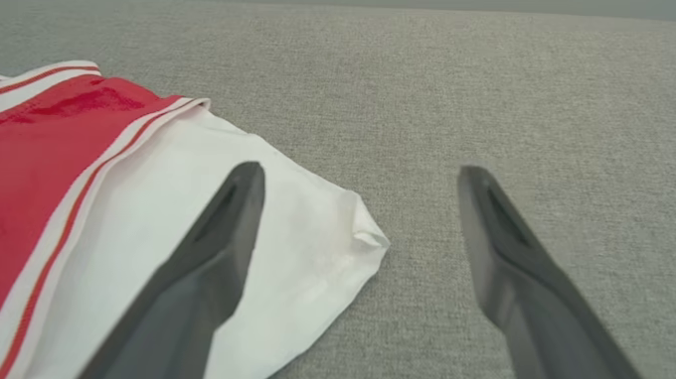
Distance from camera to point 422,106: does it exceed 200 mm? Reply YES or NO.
YES
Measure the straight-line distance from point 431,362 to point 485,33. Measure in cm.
Around 24.6 cm, point to point.
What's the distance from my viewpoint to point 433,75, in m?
Roughly 0.283 m from the viewpoint.
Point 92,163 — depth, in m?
Roughly 0.206 m.
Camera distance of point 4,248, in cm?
18.2 cm or so.
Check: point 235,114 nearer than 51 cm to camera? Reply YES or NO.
YES
